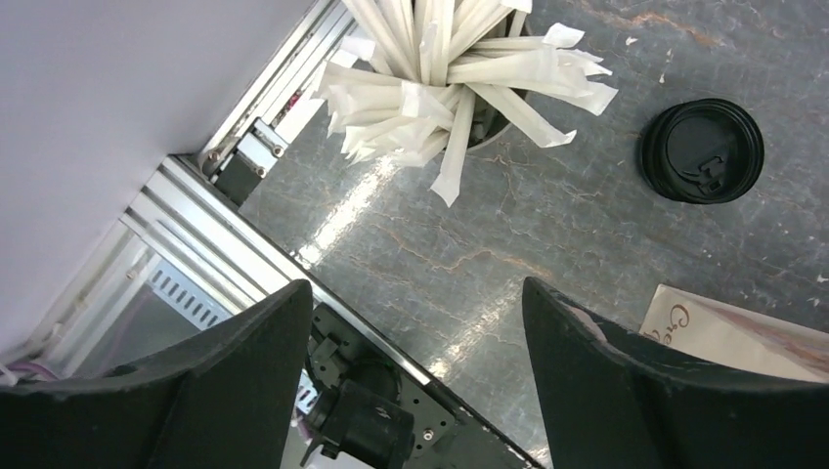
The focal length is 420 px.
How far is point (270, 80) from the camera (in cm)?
44.3
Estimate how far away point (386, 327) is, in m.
0.46
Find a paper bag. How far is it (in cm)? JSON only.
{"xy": [720, 332], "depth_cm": 33.8}
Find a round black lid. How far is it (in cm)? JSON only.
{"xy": [700, 161], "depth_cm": 37.4}
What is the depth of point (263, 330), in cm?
9.9
